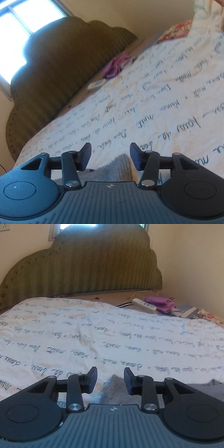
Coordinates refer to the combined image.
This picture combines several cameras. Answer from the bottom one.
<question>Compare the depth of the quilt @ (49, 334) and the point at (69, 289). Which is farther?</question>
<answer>The point at (69, 289).</answer>
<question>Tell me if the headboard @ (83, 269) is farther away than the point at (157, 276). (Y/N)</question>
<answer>N.</answer>
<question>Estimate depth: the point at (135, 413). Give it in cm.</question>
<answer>5.5 cm.</answer>
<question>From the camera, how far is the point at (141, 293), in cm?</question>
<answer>123.7 cm.</answer>
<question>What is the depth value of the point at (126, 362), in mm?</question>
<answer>292 mm.</answer>
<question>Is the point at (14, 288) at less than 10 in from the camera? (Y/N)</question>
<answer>N.</answer>
